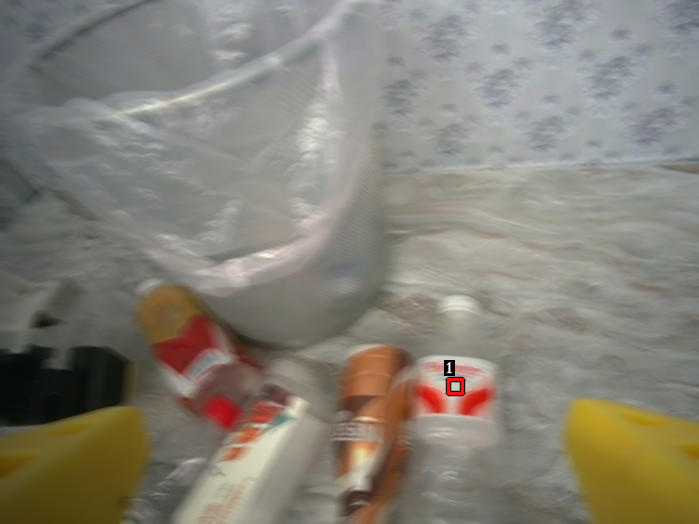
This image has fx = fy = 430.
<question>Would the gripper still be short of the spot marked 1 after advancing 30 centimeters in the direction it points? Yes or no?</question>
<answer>No</answer>
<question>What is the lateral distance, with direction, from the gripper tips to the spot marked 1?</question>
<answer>7.6 centimeters to the right</answer>
